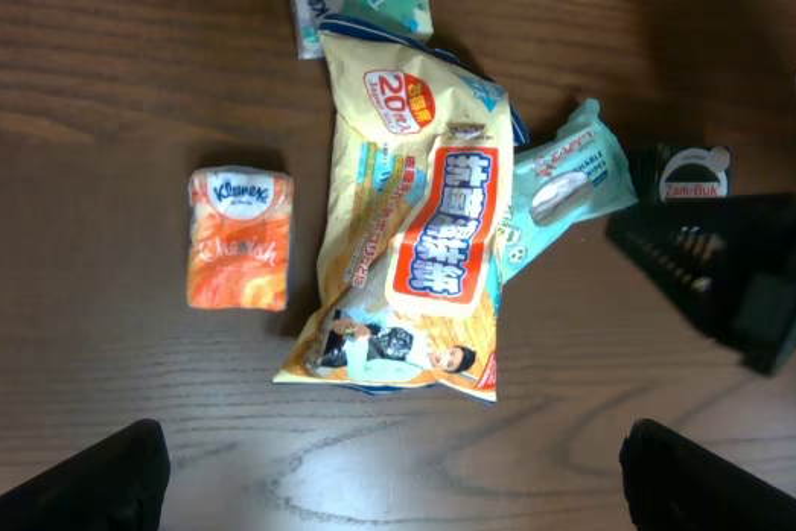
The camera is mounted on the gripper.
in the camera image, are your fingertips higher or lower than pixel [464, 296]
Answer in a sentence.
In the camera image, the fingertips appear lower than pixel [464, 296].
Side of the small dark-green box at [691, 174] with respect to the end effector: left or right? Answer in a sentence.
I'm going with right.
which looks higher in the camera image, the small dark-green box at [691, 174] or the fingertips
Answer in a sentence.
The small dark-green box at [691, 174] is higher in the camera image.
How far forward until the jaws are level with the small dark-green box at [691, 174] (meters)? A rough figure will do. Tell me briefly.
Still 0.25 metres.
